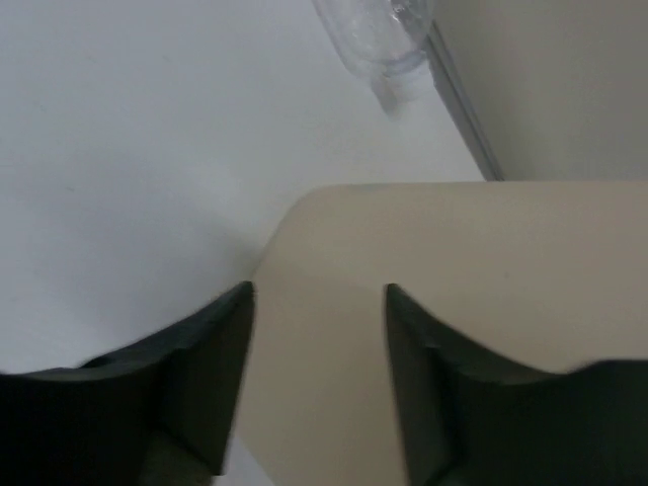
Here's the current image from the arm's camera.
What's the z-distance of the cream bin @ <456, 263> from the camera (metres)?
approximately 0.16m
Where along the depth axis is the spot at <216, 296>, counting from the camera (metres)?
approximately 0.25m
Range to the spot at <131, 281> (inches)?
approximately 9in
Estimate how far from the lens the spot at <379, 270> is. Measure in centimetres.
approximately 19cm
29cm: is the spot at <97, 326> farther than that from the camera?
no
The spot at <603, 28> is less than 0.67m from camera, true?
yes
